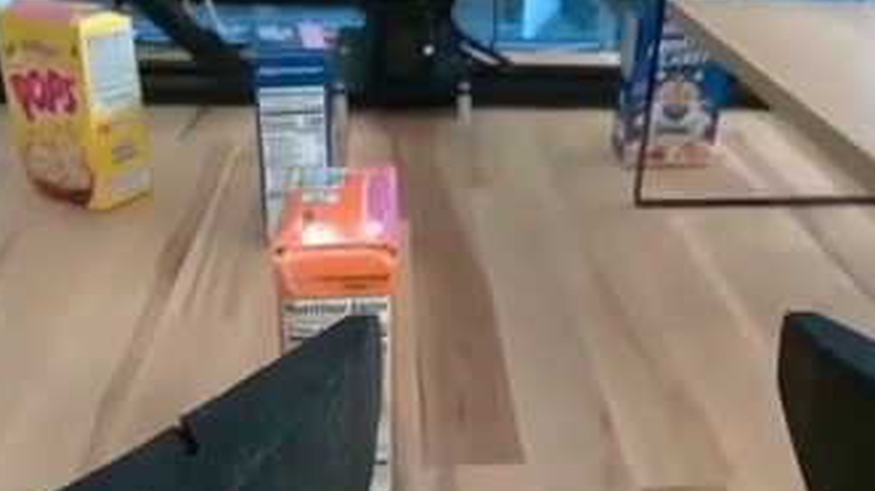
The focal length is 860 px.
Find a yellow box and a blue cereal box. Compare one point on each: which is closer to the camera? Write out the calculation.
Yellow box: at (64, 41), depth ≈ 50.7 cm
Blue cereal box: at (690, 94), depth ≈ 64.6 cm
Compare the depths: 50.7 < 64.6
Closer to the camera: yellow box
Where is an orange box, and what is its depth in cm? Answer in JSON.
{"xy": [338, 229], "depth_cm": 28.9}
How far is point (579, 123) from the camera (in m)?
0.751
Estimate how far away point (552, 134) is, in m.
0.727
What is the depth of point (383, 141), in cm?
68.7
